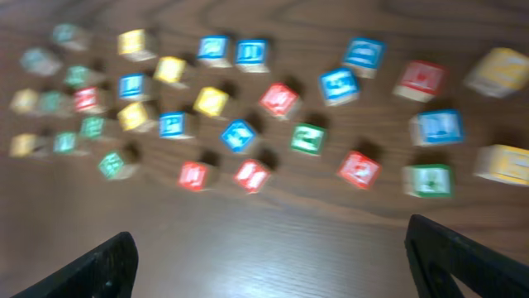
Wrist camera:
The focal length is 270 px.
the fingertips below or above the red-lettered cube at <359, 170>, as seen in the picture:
Below.
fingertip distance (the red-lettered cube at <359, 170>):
0.21 metres.
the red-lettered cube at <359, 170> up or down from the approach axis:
Down.
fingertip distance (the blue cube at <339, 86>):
0.23 metres.
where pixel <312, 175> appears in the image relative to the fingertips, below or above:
Above.
